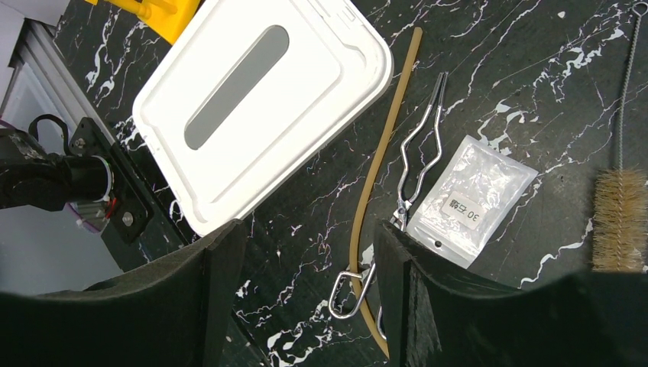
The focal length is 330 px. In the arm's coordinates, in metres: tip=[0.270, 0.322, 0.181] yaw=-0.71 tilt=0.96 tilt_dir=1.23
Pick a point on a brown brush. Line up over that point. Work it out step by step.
Brown brush: pixel (620, 215)
Spot straight below the gripper: (395, 206)
Gap right in the picture ≈ 0.152 m
Gap up in the picture ≈ -0.002 m
Picture right, in the arm's axes = (cos(yaw), sin(yaw)) = (cos(-0.71), sin(-0.71)) = (0.758, -0.652)
Picture up, in the arm's axes = (-sin(yaw), cos(yaw)) = (0.652, 0.758)
Move = gap right × picture right + gap up × picture up = 0.152 × (0.758, -0.652) + (-0.002) × (0.652, 0.758) = (0.114, -0.101) m
Target = tip + move = (0.270, 0.322) + (0.114, -0.101) = (0.384, 0.221) m
Length of the move = √(0.114² + (-0.101)²) = 0.152 m
Lined up before the move (within 0.02 m)? 0.152 ≥ 0.02, so no
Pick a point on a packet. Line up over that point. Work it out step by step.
Packet: pixel (473, 199)
Spot straight below the gripper: (395, 206)
Gap right in the picture ≈ 0.062 m
Gap up in the picture ≈ 0.007 m
Picture right, in the arm's axes = (cos(yaw), sin(yaw)) = (cos(-0.71), sin(-0.71)) = (0.758, -0.652)
Picture up, in the arm's axes = (-sin(yaw), cos(yaw)) = (0.652, 0.758)
Move = gap right × picture right + gap up × picture up = 0.062 × (0.758, -0.652) + 0.007 × (0.652, 0.758) = (0.052, -0.035) m
Target = tip + move = (0.270, 0.322) + (0.052, -0.035) = (0.322, 0.287) m
Length of the move = √(0.052² + (-0.035)²) = 0.063 m
Lined up before the move (within 0.02 m)? 0.063 ≥ 0.02, so no
